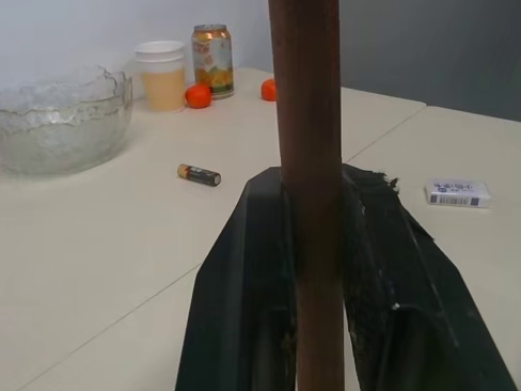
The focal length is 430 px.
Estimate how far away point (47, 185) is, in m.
0.44
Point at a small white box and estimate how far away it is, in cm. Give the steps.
Pixel: (457, 193)
Endpoints: (426, 190), (490, 195)
Size in pixels = sqrt((490 - 426)**2 + (195 - 190)**2) = 64 px
Real size ~ 5.4 cm
Depth = focal length * real size / size in pixels = 430 * 5.4 / 64 = 36.3 cm
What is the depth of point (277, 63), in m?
0.08
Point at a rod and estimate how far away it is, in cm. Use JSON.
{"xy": [300, 97], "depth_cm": 7.5}
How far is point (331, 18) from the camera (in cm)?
7.2
